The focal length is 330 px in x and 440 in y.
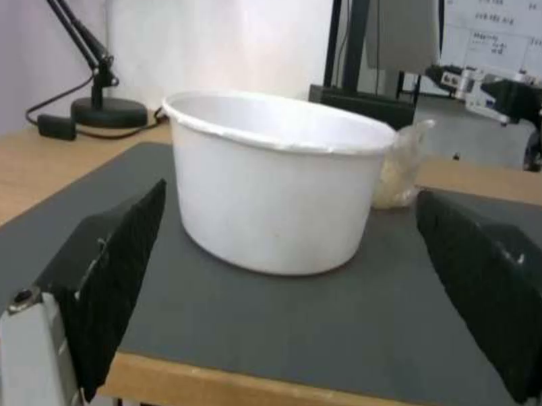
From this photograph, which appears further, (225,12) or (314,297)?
(225,12)

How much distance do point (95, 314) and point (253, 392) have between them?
0.142 meters

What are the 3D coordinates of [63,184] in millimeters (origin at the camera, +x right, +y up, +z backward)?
(-245, 17, -384)

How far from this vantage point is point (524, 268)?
81mm

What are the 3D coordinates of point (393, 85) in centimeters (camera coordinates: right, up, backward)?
(105.8, 76.8, -286.2)

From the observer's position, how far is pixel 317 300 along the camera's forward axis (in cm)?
27.2

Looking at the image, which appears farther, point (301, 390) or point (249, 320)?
point (249, 320)

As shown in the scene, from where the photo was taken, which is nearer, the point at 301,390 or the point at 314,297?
the point at 301,390

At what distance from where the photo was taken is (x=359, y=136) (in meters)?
0.377

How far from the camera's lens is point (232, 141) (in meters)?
0.242

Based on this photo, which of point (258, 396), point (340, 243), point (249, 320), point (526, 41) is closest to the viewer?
point (258, 396)

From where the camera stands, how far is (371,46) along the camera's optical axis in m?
2.013

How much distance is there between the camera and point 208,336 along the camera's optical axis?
0.738 ft

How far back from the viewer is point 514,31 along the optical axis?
2.683 meters

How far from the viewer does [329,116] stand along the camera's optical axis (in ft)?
1.357

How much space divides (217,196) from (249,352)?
97 millimetres

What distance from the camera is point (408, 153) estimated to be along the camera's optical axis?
17.88 inches

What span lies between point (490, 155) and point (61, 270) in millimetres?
3697

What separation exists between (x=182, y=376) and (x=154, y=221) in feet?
0.371

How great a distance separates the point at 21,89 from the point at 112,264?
933mm

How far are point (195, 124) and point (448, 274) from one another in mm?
192

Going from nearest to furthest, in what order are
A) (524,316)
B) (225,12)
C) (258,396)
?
(524,316)
(258,396)
(225,12)

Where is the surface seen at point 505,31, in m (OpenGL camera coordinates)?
(1.933, 1.058, -2.720)
